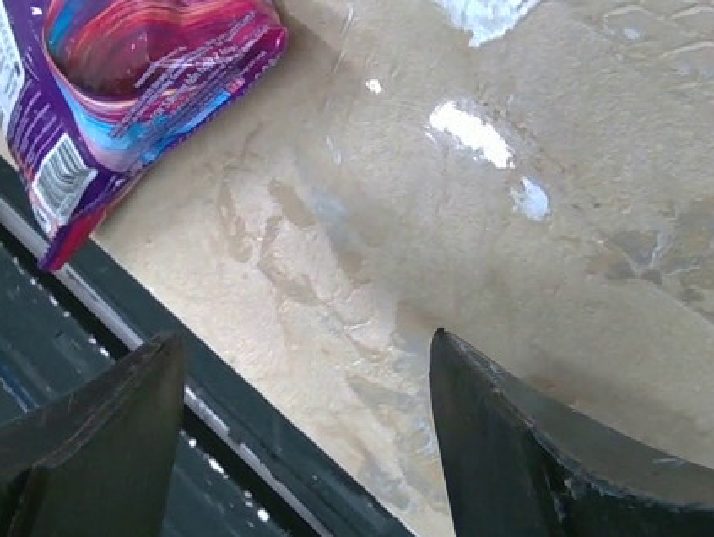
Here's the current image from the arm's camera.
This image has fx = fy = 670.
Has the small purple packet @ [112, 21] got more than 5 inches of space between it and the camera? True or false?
true

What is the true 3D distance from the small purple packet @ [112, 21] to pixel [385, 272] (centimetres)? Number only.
10.3

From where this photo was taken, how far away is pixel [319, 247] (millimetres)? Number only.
200

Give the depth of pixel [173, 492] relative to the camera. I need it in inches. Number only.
10.2

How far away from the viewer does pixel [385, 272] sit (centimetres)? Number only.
19.0

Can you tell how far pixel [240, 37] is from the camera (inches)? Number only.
6.6

